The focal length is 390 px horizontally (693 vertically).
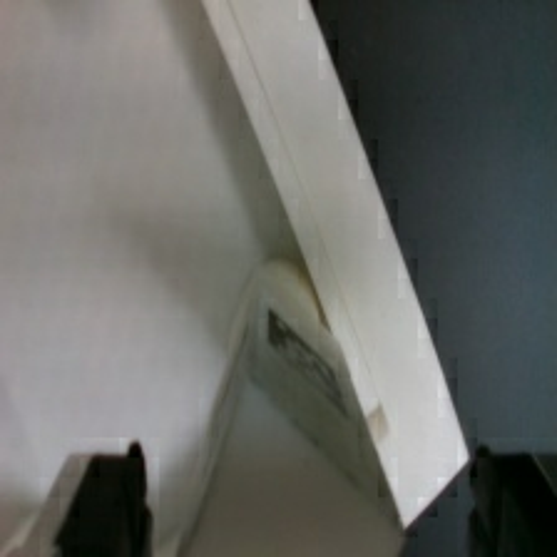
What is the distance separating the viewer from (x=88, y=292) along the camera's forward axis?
6.15 inches

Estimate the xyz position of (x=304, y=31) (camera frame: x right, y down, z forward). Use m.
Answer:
(0.007, -0.042, 0.120)

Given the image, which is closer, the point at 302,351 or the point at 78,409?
the point at 302,351

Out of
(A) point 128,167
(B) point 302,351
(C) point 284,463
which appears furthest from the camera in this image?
(A) point 128,167

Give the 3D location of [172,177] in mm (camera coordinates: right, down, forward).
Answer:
(-42, -21, 151)

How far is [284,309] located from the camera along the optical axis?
11.4cm

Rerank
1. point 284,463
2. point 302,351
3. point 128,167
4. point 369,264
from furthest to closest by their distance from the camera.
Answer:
point 128,167
point 369,264
point 302,351
point 284,463

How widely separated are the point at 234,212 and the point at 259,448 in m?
0.091

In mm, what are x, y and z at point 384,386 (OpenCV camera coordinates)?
(34, 21, 131)

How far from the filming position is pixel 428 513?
6.50 inches

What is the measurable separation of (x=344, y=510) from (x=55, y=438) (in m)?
0.140

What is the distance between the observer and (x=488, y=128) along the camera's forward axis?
0.149 metres

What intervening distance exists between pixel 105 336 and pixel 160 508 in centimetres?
4.6

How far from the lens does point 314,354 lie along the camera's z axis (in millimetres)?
103

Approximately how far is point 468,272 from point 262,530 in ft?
0.386

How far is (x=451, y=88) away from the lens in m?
0.148

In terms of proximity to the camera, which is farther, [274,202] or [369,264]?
[274,202]

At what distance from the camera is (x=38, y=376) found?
0.160 meters

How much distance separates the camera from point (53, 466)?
163mm

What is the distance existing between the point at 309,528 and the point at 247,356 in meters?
0.021

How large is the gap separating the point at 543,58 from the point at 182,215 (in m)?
0.140

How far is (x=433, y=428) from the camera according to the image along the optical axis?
0.133m

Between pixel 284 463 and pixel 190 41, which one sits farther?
pixel 190 41
